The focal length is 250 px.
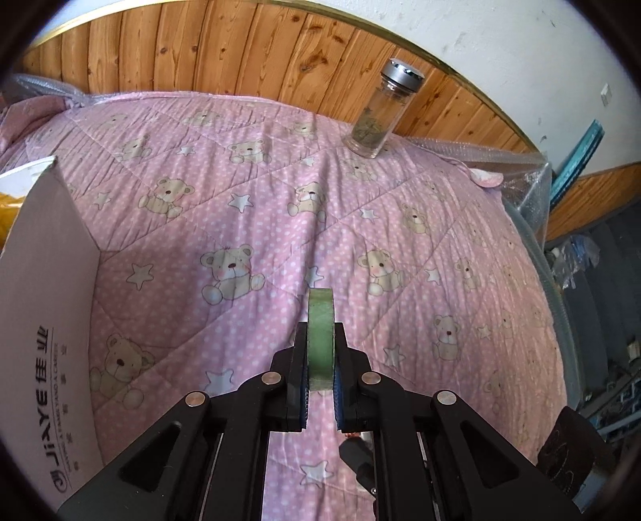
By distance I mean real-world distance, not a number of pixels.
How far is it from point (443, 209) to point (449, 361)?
0.280 metres

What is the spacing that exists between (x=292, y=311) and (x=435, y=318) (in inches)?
6.97

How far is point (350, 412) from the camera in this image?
59 millimetres

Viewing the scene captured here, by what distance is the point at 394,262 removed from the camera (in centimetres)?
29.7

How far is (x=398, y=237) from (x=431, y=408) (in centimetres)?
28.9

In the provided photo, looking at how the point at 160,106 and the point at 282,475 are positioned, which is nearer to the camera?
the point at 282,475

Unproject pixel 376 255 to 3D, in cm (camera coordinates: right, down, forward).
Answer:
(7.1, -1.2, 28.9)

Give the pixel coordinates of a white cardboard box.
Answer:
(44,321)

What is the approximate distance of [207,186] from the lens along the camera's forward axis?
25.8cm

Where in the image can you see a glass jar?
[379, 116]

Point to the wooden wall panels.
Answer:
[200,52]

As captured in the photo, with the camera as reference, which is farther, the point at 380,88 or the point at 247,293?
the point at 380,88

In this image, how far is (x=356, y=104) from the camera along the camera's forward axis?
451mm

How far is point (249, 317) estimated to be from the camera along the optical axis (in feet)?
0.665

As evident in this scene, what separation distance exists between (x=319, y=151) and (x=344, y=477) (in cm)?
41.8

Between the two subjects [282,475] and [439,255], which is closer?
[282,475]

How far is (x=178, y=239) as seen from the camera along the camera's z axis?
0.215m

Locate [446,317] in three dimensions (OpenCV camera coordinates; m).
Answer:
(0.163, 0.065, 0.277)

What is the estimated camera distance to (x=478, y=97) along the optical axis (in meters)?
0.405

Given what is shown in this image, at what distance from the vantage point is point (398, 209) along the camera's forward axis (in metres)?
0.351

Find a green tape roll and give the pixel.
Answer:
(319, 321)
